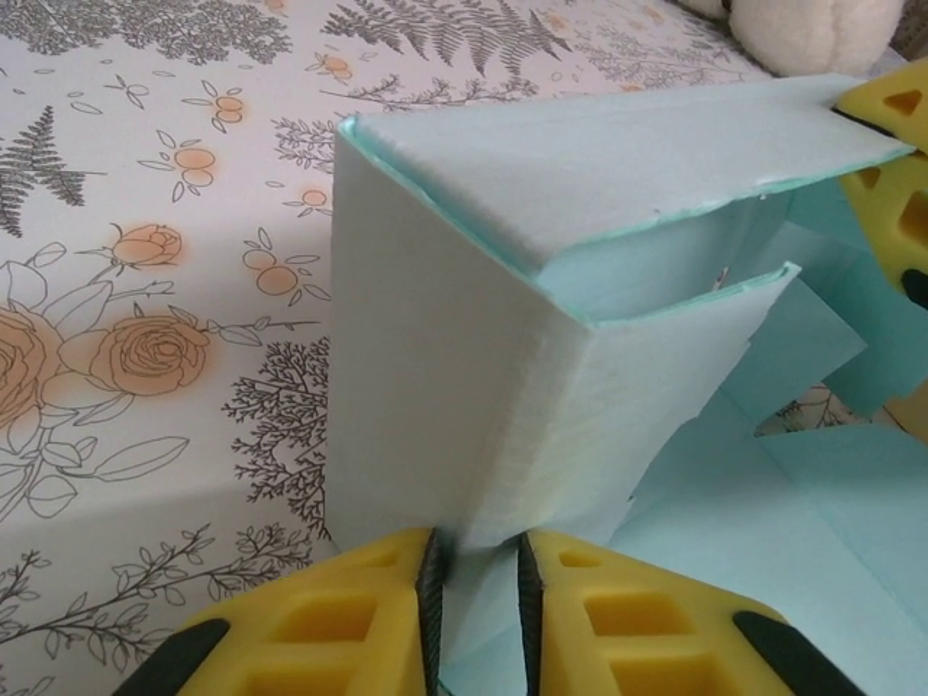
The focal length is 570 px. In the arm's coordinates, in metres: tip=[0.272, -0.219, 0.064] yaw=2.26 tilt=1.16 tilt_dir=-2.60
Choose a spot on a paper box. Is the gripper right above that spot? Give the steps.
Paper box: at (537, 319)
Going straight down, the gripper lands at: (479, 555)
Error right in the picture ≈ -0.009 m, ignoring height (the point only appears right of the landing spot because of the viewpoint)
Error up in the picture ≈ 0.008 m
Picture right, in the arm's axes = (cos(yaw), sin(yaw)) = (cos(2.26), sin(2.26)) = (-0.636, 0.772)
Picture up, in the arm's axes = (-sin(yaw), cos(yaw)) = (-0.772, -0.636)
Move = error right × picture right + error up × picture up = -0.009 × (-0.636, 0.772) + 0.008 × (-0.772, -0.636) = (0.000, -0.012) m
New position = tip + move = (0.272, -0.219) + (0.000, -0.012) = (0.272, -0.231) m
Distance to move = √(0.000² + (-0.012)²) = 0.012 m
Lined up (within 0.02 m)? 0.012 < 0.02, so yes
